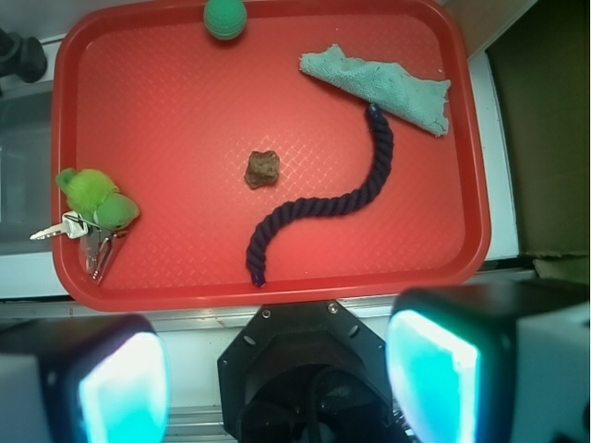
Question: How far from the red tray located at [466, 138] is the brown rock located at [263, 169]? Measure in cm. Answer in a sentence.
Answer: The brown rock located at [263, 169] and the red tray located at [466, 138] sit about 20.1 centimetres from each other.

Question: Find the distance between the point at [434, 145] and the camera. Measure in cm. Answer in a sentence.
Answer: From where the picture was taken, the point at [434, 145] is about 30.1 centimetres away.

Question: Please report the distance between the lens and the brown rock located at [263, 169]. Measure in cm. Answer in a sentence.
Answer: From the lens, the brown rock located at [263, 169] is about 28.5 centimetres away.

Question: Estimate the camera's range to the point at [200, 264]. Measure in cm. Answer in a sentence.
Answer: The camera depth at the point at [200, 264] is 29.2 centimetres.

Question: What's the camera's distance to the red tray located at [466, 138]? Measure in cm. Answer in a sentence.
Answer: The depth of the red tray located at [466, 138] is 28.8 centimetres.

Question: What's the length of the vector from the point at [344, 184] to the point at [434, 145]? Measure in cm. Answer in a sentence.
Answer: The point at [434, 145] lies at a distance from the point at [344, 184] of about 10.0 centimetres.

Question: I need to know if the point at [344, 184] is closer than 40 centimetres to the camera. Write 1 for yes and 0 for no.
Answer: 1

Question: the depth at the point at [240, 168]? Measure in cm. Answer in a sentence.
Answer: In this image, the depth of the point at [240, 168] is roughly 30.1 centimetres.

